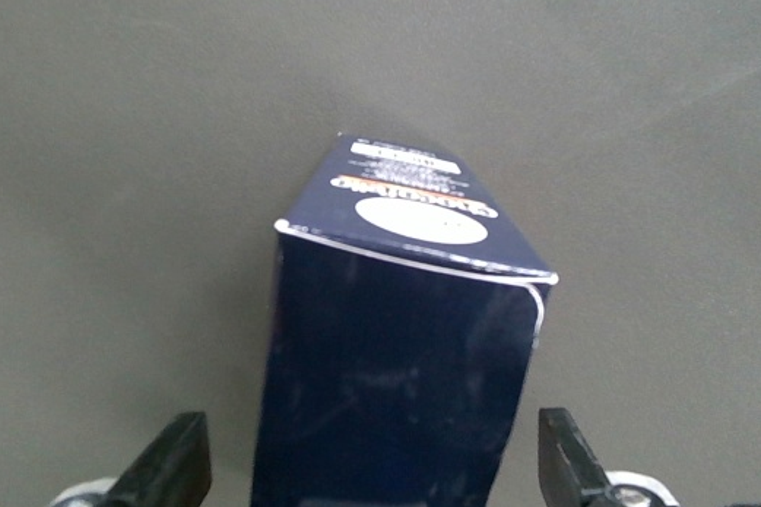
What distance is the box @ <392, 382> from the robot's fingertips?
8.2 centimeters
